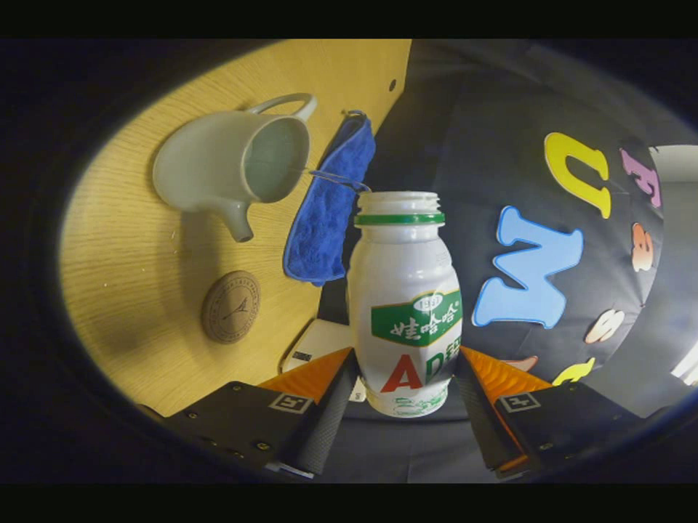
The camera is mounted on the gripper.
Depth of the point at [458, 416] from the viewer? Roughly is fine.
Depth: 45cm.
depth from camera for the point at [303, 423]
Roughly is fine.
The camera is 6cm from the point at [303, 423].
Tell me the distance between the point at [482, 119] and the point at [488, 170]. Roughly is fine.
Roughly 21cm.
